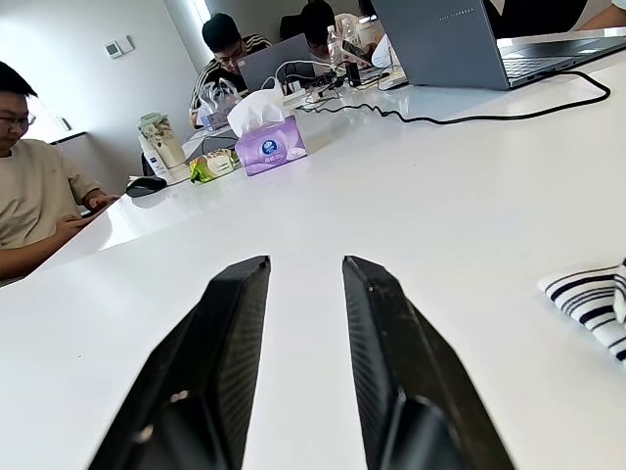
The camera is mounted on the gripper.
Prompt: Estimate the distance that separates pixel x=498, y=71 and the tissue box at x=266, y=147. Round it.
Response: 0.41m

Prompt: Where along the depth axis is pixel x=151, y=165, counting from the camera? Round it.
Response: 0.88m

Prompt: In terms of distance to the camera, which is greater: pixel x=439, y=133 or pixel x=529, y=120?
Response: Pixel x=439, y=133

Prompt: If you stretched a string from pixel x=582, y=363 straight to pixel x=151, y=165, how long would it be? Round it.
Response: 1.01m

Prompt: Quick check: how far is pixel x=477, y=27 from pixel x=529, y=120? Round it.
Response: 0.17m

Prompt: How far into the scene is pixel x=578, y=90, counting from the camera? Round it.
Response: 0.41m

